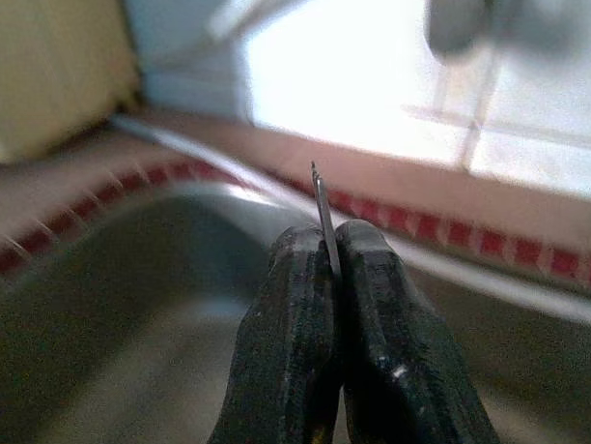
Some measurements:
depth separation the spot at x=488, y=85 to the spot at x=156, y=75:
11.0 centimetres
viewer distance to the spot at x=29, y=14:
25.3 centimetres
the spot at x=493, y=170 vs the spot at x=160, y=319 nearer camera:
the spot at x=493, y=170
camera depth of the spot at x=414, y=109:
29.2 centimetres
